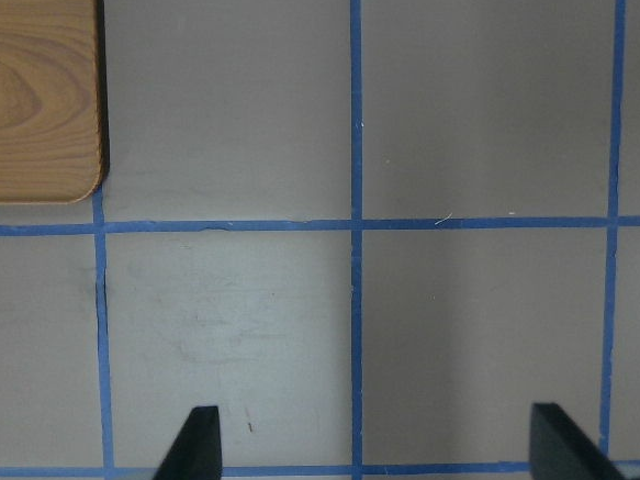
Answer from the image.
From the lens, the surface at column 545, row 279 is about 476 mm away.
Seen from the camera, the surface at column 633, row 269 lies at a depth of 473 mm.
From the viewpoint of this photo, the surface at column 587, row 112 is 461 mm away.
